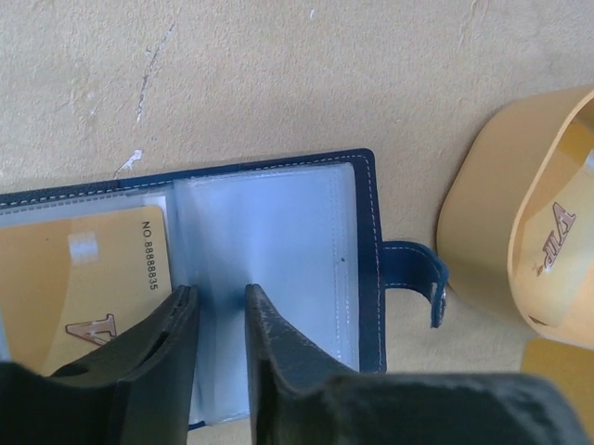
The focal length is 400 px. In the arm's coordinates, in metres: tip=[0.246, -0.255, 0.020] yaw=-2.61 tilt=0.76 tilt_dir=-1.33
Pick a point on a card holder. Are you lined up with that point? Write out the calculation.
Card holder: pixel (272, 222)
Where the gripper would land, going straight down: (219, 292)
Gap right in the image ≈ 0.020 m
Gap up in the image ≈ 0.026 m
Image right, in the arm's axes = (cos(yaw), sin(yaw)) = (cos(-2.61), sin(-2.61)) = (-0.862, -0.507)
Image up, in the arm's axes = (-sin(yaw), cos(yaw)) = (0.507, -0.862)
Move = gap right × image right + gap up × image up = 0.020 × (-0.862, -0.507) + 0.026 × (0.507, -0.862) = (-0.004, -0.033) m
Goal = tip + move = (0.246, -0.255) + (-0.004, -0.033) = (0.242, -0.288) m
Length of the move = √((-0.004)² + (-0.033)²) = 0.033 m
Lined up (within 0.02 m)? 0.033 ≥ 0.02, so no
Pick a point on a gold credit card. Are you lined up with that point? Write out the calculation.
Gold credit card: pixel (81, 268)
Where the gripper would land, going straight down: (219, 292)
Gap right in the image ≈ -0.049 m
Gap up in the image ≈ 0.011 m
Image right, in the arm's axes = (cos(yaw), sin(yaw)) = (cos(-2.61), sin(-2.61)) = (-0.862, -0.507)
Image up, in the arm's axes = (-sin(yaw), cos(yaw)) = (0.507, -0.862)
Move = gap right × image right + gap up × image up = -0.049 × (-0.862, -0.507) + 0.011 × (0.507, -0.862) = (0.048, 0.015) m
Goal = tip + move = (0.246, -0.255) + (0.048, 0.015) = (0.294, -0.240) m
Length of the move = √(0.048² + 0.015²) = 0.050 m
Lined up (within 0.02 m)? 0.050 ≥ 0.02, so no
